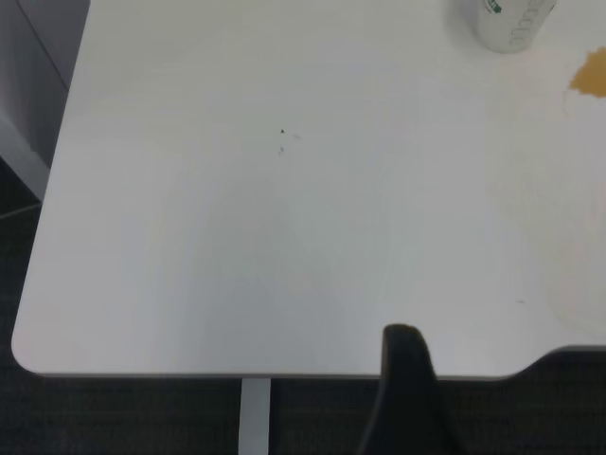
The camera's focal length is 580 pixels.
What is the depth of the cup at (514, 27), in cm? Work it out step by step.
Actual size ≈ 6.3 cm
Edges: (476, 27), (541, 27)
Size in pixels = 541 − 476 = 65 px
Depth = focal length × actual size / size in pixels = 580 × 6.3 / 65 = 56.2 cm
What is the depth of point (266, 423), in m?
1.221
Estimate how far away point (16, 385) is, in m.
1.289
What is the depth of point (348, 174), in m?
0.550
